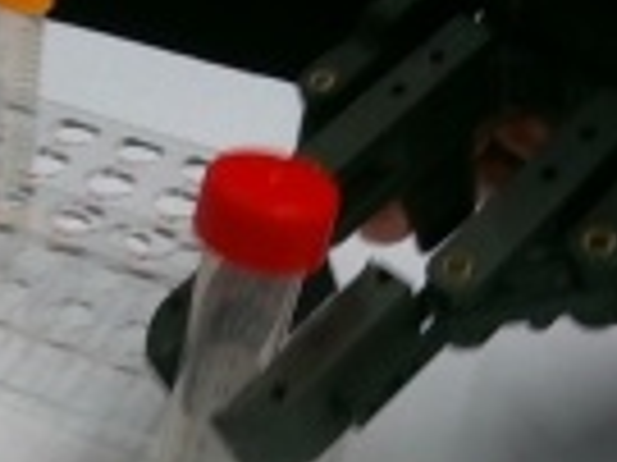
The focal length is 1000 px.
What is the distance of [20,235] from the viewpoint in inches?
11.59

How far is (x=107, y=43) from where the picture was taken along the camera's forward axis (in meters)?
0.57

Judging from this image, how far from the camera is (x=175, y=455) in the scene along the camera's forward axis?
0.18 m

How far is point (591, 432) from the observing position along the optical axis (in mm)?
375

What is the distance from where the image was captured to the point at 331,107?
0.21 metres

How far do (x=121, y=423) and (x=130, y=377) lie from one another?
0.067 ft

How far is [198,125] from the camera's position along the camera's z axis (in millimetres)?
511

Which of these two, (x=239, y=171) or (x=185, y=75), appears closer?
(x=239, y=171)

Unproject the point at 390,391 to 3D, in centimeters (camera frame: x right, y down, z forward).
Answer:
(1.4, 2.8, 17.8)

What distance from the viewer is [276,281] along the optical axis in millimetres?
157

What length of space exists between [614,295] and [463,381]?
0.22 metres

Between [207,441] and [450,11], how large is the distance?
0.337ft

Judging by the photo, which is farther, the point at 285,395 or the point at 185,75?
the point at 185,75

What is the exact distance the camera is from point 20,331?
311 millimetres

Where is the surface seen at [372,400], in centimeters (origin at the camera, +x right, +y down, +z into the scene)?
(1.1, 3.0, 17.6)

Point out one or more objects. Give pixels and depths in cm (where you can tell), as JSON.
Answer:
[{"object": "red cap", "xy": [267, 212], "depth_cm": 15.1}, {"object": "clear plastic rack", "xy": [29, 244]}]

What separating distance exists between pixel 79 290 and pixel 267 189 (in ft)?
0.54
